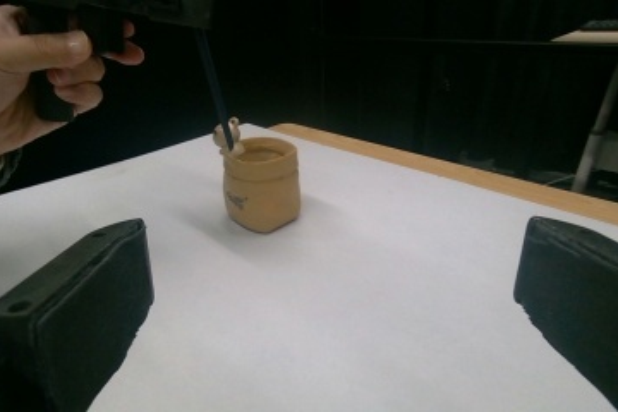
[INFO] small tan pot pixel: [261, 184]
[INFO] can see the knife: No.
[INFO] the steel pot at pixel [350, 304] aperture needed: Steel pot not found.
